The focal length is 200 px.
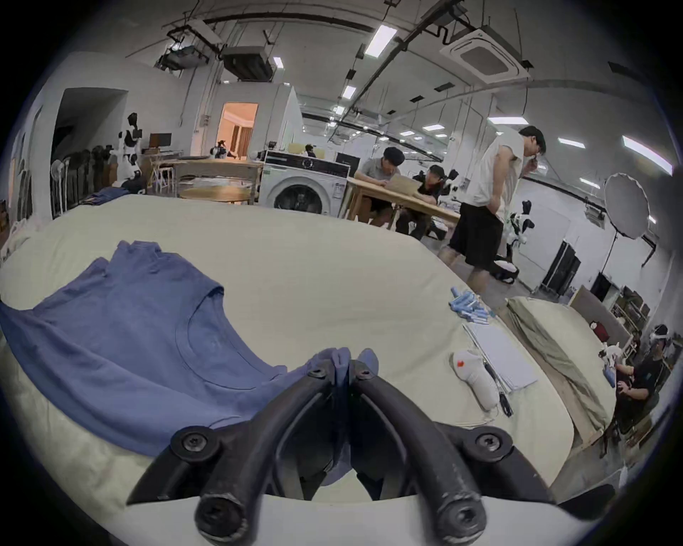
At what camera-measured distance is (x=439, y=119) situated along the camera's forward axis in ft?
18.006

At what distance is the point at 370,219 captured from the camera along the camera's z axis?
2.213 m

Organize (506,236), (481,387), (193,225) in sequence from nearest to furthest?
(481,387) → (193,225) → (506,236)

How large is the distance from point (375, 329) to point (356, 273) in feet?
0.644

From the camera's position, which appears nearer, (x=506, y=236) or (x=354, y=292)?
(x=354, y=292)

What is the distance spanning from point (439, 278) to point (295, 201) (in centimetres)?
110.5

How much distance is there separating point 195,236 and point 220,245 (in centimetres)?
10.5

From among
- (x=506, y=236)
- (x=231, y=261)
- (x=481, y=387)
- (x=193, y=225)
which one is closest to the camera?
(x=481, y=387)

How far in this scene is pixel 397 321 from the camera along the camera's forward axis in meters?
0.388

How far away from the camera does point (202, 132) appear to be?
157.87 inches

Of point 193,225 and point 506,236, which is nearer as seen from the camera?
point 193,225

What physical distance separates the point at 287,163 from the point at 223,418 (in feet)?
4.528

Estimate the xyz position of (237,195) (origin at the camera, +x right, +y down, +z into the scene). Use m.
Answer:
(-0.912, -0.686, 1.549)

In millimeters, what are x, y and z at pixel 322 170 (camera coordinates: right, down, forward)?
(-129, -687, 1243)

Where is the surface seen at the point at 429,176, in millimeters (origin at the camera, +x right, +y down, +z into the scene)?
(991, -1097, 1981)

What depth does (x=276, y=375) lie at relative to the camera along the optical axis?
215 mm

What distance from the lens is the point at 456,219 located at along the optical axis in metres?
1.545

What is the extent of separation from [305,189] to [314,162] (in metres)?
0.202

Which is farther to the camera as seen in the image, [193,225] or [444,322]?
[193,225]

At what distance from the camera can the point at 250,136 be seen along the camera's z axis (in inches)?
183.25

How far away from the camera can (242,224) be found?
2.042 ft

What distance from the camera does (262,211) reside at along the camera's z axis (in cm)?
81.4
